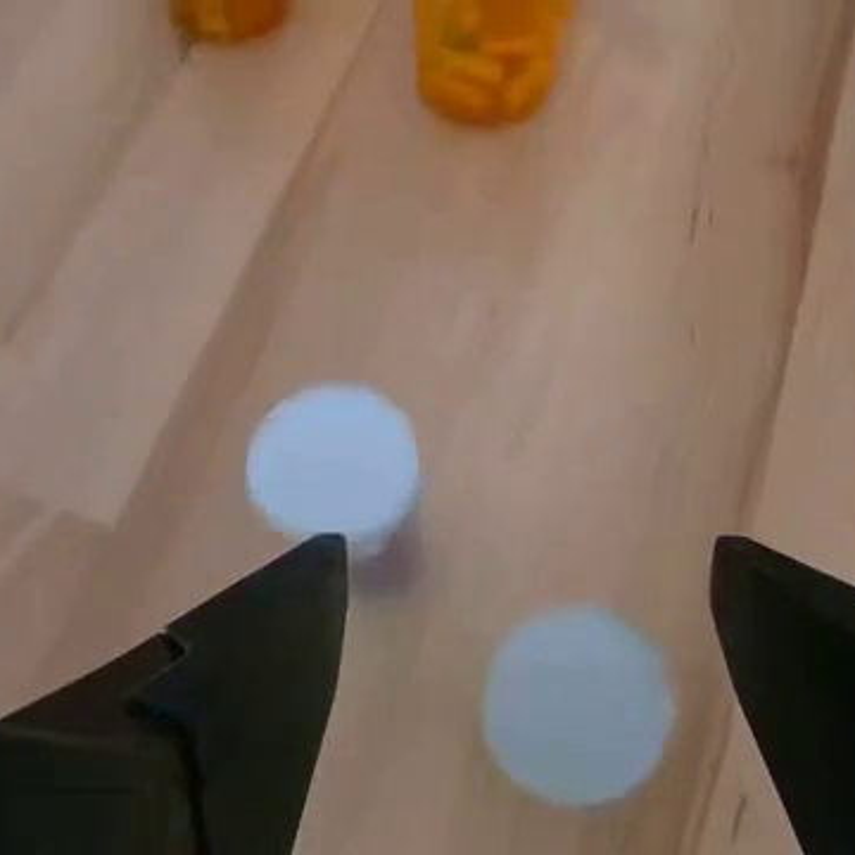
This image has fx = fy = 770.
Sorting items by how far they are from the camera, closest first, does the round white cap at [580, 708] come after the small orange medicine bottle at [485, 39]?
no
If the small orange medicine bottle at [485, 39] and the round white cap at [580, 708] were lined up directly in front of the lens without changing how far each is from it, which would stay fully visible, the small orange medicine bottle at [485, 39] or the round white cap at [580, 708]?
the round white cap
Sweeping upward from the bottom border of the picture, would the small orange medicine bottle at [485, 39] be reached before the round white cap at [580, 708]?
no
